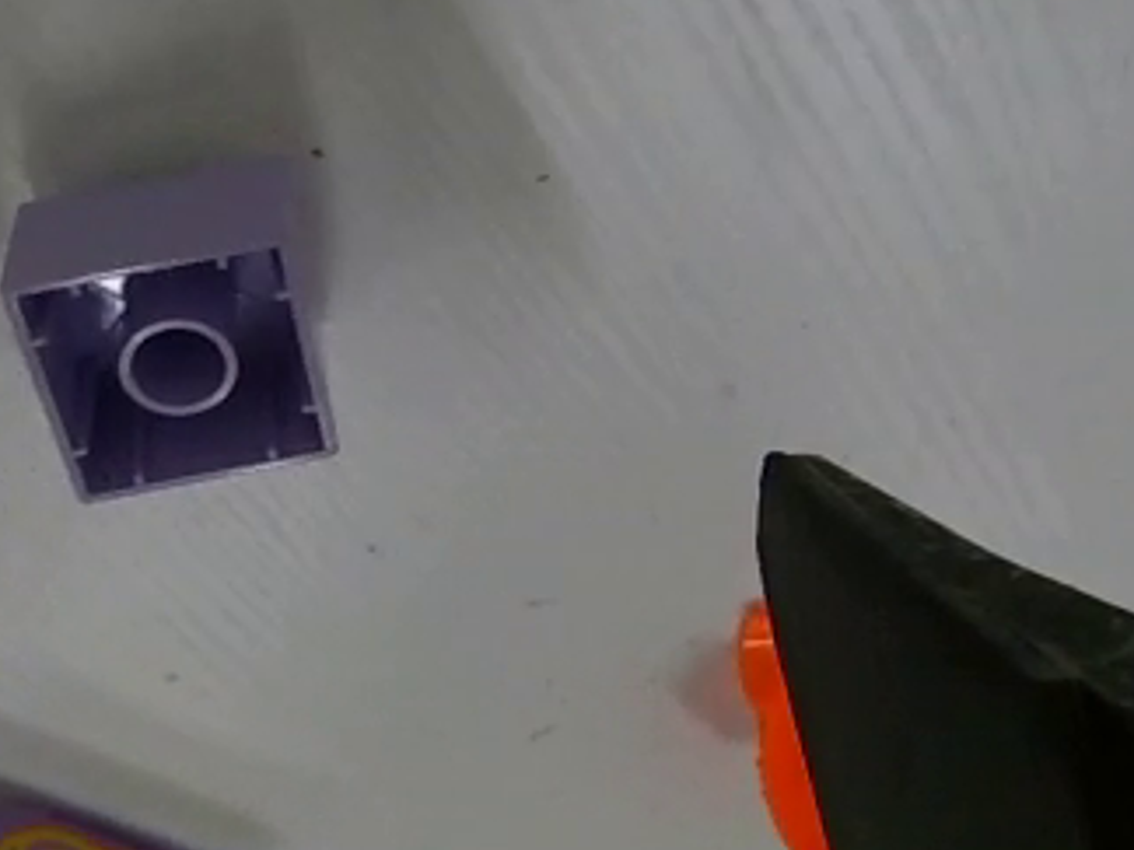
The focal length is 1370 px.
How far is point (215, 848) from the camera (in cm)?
23.9
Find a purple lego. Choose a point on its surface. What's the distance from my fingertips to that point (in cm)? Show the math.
Where the fingertips would meet: pixel (351, 483), depth ≈ 14.9 cm
Purple lego: pixel (159, 299), depth ≈ 15.2 cm
Ahead = object depth - fingertip depth = 15.2 - 14.9 = 0.3 cm
Right of the fingertips ≈ -2.1 cm
Down from the fingertips ≈ -2.0 cm
Total distance = √(ahead² + right² + down²) = √(0.3² + (-2.1)² + (-2.0)²) = 2.9 cm
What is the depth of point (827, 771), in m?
0.128
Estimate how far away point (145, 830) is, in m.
0.234
